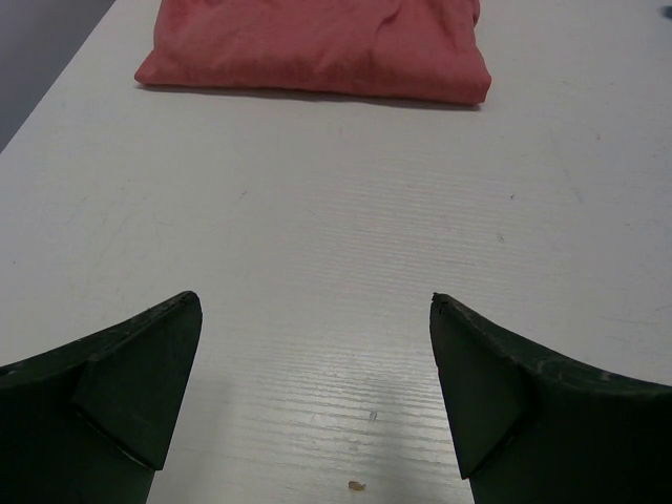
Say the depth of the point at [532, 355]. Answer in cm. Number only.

8.8

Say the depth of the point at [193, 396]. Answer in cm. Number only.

19.1

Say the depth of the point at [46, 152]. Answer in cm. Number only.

27.2

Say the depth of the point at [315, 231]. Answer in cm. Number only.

24.0

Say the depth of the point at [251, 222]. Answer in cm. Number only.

24.3

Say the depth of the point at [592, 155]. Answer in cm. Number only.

27.3

